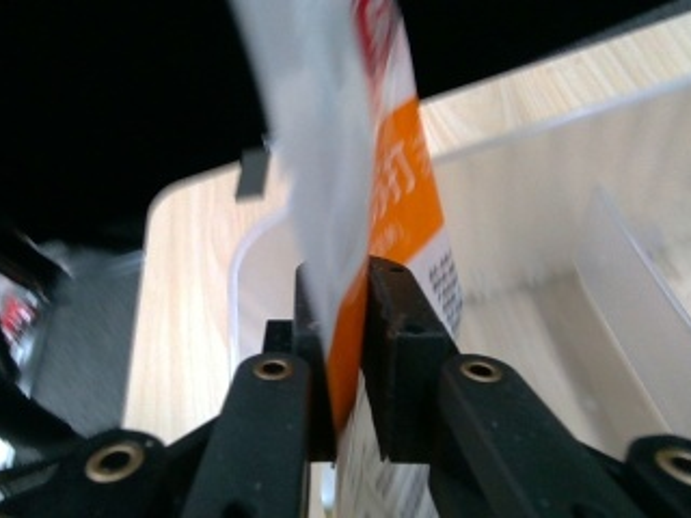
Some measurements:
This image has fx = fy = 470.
Point (253, 406) and point (562, 350) differ in depth, and the closer of them is point (253, 406).
The range from the camera to point (640, 50) is 29.8 cm.
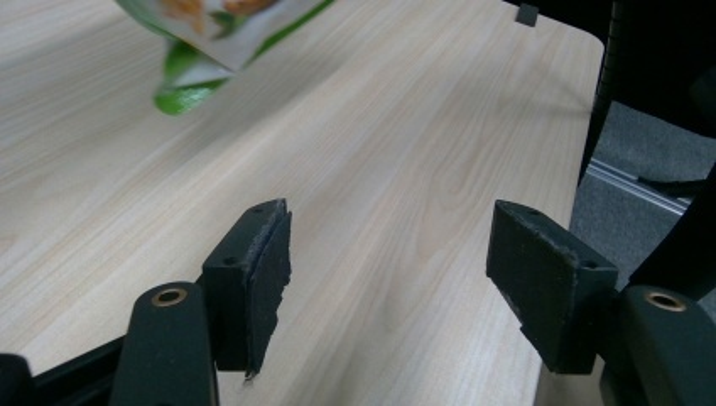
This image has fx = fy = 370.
Point (593, 46) and point (308, 180) differ in depth, and the closer of them is point (308, 180).
The range from the camera to point (147, 132) is 21.7 cm.
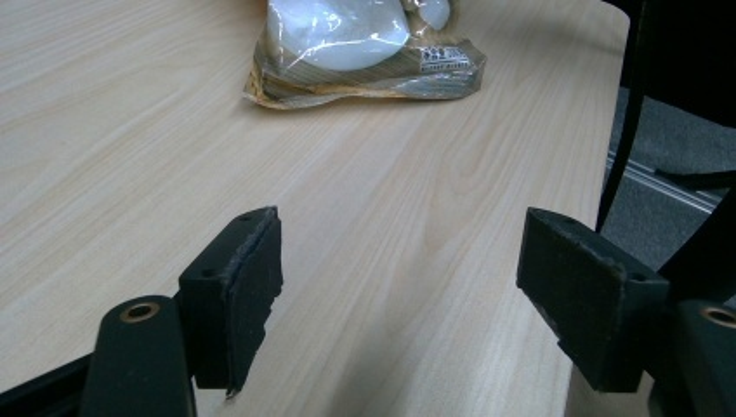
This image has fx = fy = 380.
Point (571, 28) and point (519, 158) differ in depth, and the closer of them is point (519, 158).
The range from the camera to point (339, 285) is 15.2 cm.
